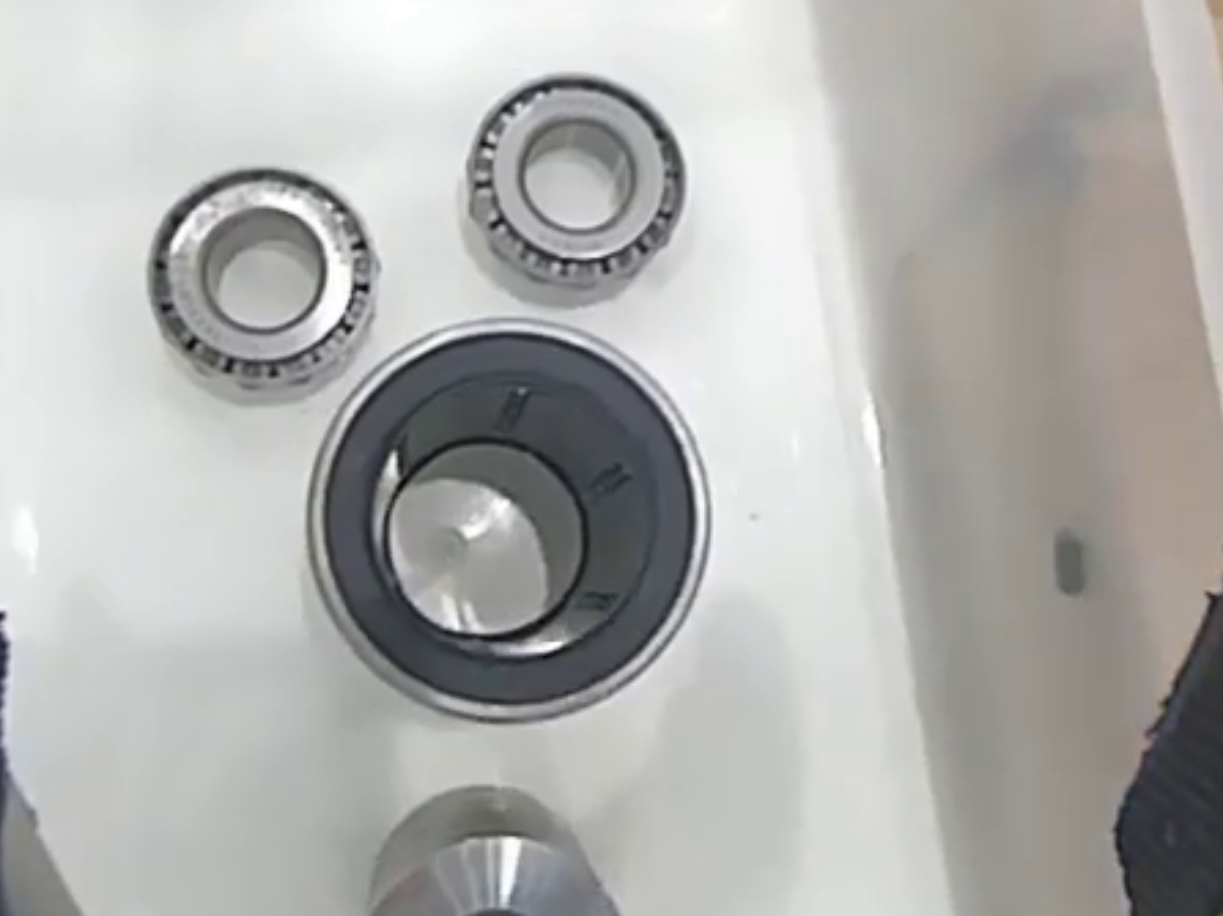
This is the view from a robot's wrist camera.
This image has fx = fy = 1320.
- Wider than 2.8 cm? I mean the large black-ringed bearing at pixel (574, 407). (Y/N)
- Y
